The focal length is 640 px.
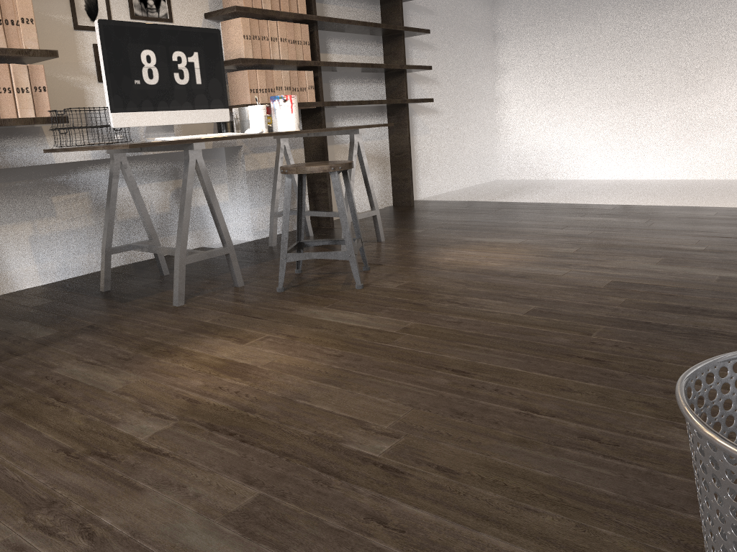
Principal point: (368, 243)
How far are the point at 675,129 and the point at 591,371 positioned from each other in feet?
14.8

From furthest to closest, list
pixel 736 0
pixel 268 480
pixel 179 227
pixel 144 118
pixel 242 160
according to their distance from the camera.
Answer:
pixel 736 0 > pixel 242 160 > pixel 144 118 > pixel 179 227 > pixel 268 480

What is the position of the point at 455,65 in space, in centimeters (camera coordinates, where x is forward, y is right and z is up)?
(578, 79, 161)

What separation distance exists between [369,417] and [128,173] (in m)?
2.00

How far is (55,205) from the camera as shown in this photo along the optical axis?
3.18 m

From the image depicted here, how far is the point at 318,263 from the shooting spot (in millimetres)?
3194

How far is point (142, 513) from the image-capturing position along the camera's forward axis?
1.18 m

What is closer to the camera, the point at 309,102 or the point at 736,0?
the point at 309,102

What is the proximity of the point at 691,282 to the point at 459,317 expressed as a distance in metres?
0.93

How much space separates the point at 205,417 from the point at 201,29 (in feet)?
6.91

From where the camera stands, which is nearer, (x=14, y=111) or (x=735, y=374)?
(x=735, y=374)

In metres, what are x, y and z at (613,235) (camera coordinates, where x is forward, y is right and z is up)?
(3.35, 1.29, 0.04)

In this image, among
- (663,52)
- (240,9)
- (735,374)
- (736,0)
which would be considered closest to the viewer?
(735,374)

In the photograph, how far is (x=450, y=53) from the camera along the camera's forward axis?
5704 mm

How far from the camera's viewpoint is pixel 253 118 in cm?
326

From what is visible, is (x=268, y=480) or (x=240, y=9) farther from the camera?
(x=240, y=9)

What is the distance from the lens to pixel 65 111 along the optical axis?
2.74 m

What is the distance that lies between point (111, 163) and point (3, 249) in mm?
669

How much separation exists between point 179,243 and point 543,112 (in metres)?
4.51

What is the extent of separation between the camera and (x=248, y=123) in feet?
11.0

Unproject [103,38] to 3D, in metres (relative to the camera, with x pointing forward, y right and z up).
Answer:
(2.65, -1.10, 0.85)

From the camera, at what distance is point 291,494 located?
1.21 meters

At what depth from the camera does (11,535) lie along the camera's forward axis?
3.74 feet
